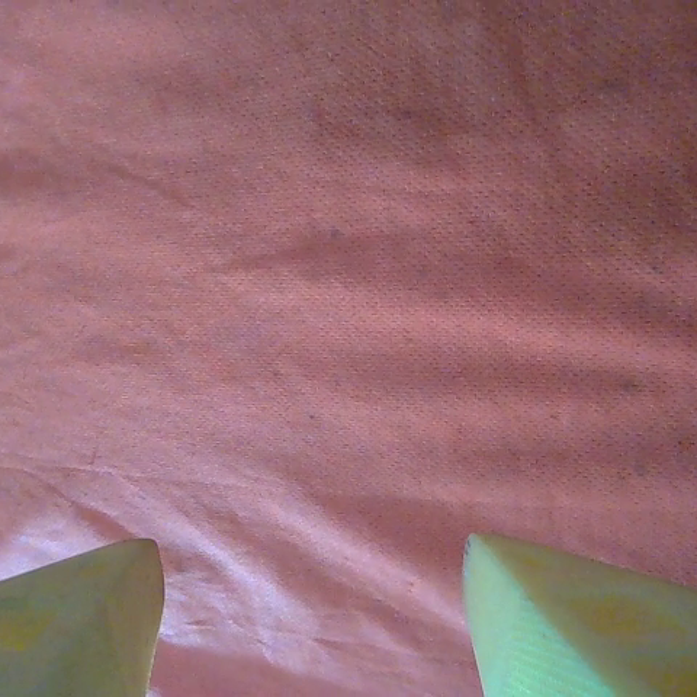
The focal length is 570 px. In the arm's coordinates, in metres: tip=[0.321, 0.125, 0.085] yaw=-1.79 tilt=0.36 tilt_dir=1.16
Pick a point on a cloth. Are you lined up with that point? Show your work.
Cloth: pixel (304, 294)
Spot straight below the gripper: (398, 387)
Gap right in the picture ≈ -0.027 m
Gap up in the picture ≈ 0.025 m
Picture right, in the arm's axes = (cos(yaw), sin(yaw)) = (cos(-1.79), sin(-1.79)) = (-0.217, -0.976)
Picture up, in the arm's axes = (-sin(yaw), cos(yaw)) = (0.976, -0.217)
Move = gap right × picture right + gap up × picture up = -0.027 × (-0.217, -0.976) + 0.025 × (0.976, -0.217) = (0.030, 0.021) m
New position = tip + move = (0.321, 0.125) + (0.030, 0.021) = (0.351, 0.146) m
Length of the move = √(0.030² + 0.021²) = 0.037 m
Lined up (within 0.02 m)? 0.037 ≥ 0.02, so no
